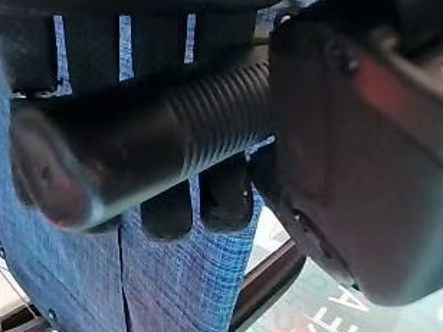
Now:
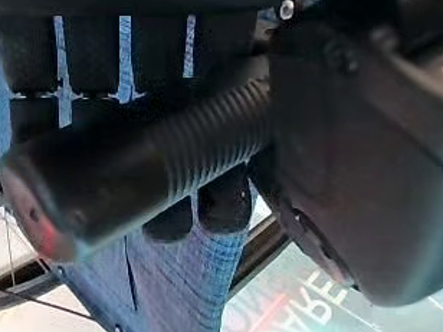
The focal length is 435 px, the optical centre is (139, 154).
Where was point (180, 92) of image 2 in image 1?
moved
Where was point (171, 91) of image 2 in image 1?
moved
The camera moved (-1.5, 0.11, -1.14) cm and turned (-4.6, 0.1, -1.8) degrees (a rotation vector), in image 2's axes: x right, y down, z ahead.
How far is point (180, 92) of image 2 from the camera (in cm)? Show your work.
Same point in image 1: it moved, so can't triangulate
Depth by eye ≈ 9.2 cm
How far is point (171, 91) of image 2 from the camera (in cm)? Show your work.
Same point in image 1: it moved, so can't triangulate
Depth by eye ≈ 9.3 cm
